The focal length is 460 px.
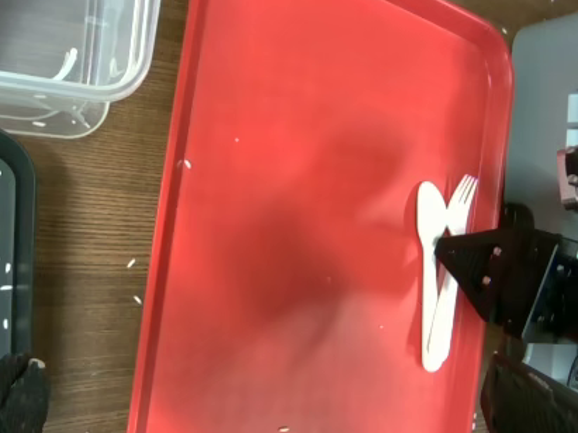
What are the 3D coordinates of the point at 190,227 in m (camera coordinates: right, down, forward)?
(-0.062, 0.007, 0.285)

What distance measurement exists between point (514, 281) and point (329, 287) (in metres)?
0.121

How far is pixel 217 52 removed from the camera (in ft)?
0.951

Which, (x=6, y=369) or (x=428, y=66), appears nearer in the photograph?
(x=6, y=369)

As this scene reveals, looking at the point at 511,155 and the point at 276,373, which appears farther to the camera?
the point at 511,155

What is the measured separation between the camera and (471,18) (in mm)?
388

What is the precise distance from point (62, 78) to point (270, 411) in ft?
0.823

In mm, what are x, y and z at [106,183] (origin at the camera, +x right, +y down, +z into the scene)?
(-107, -19, 261)

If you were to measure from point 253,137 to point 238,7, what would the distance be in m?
0.084

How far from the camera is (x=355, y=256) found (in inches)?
13.79

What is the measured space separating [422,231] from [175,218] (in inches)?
8.03

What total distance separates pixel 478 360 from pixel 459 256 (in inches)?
4.86

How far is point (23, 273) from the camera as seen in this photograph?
237 mm

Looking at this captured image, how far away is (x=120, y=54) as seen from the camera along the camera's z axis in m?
0.251

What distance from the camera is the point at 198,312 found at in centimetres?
28.9

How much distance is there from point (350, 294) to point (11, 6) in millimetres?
283

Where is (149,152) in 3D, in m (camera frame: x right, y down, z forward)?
(-0.085, -0.039, 0.273)

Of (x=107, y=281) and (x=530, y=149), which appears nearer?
(x=107, y=281)

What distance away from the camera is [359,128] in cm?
34.8

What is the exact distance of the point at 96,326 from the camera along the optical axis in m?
0.261

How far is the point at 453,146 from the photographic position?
39.9 centimetres

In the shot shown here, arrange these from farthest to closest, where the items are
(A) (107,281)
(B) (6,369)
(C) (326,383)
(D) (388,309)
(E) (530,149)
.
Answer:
(E) (530,149) > (D) (388,309) > (C) (326,383) > (A) (107,281) > (B) (6,369)

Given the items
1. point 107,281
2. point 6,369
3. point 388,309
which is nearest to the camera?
point 6,369
